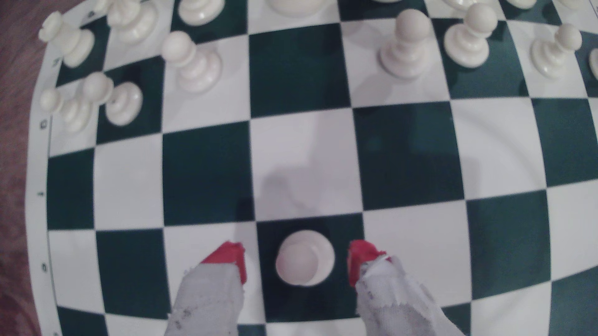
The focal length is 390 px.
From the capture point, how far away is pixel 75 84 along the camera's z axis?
151 mm

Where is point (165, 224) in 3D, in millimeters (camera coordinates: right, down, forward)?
(-56, 18, 135)

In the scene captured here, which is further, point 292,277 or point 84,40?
point 84,40

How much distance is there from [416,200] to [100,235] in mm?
126

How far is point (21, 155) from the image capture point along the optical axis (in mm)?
150

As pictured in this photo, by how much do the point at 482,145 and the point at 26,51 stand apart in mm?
263

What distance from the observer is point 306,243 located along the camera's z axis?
111 millimetres

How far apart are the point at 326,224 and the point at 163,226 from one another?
6.1cm

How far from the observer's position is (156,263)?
133 millimetres

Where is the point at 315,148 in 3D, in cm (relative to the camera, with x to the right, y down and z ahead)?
(0.0, -1.0, 13.4)

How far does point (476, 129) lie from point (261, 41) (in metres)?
0.089

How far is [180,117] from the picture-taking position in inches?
5.55

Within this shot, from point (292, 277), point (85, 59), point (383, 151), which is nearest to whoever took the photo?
point (292, 277)

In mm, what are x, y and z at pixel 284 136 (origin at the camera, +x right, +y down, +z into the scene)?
(-10, -14, 135)

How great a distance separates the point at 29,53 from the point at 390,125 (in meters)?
0.221

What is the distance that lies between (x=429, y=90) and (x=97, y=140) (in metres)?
0.139

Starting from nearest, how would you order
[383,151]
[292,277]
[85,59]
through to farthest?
[292,277] → [383,151] → [85,59]

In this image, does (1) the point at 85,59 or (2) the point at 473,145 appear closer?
(2) the point at 473,145

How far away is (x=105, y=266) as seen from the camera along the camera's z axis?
0.442ft

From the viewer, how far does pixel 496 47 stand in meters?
0.133

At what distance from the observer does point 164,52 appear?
116mm

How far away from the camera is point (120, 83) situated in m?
0.147

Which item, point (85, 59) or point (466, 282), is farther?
point (85, 59)
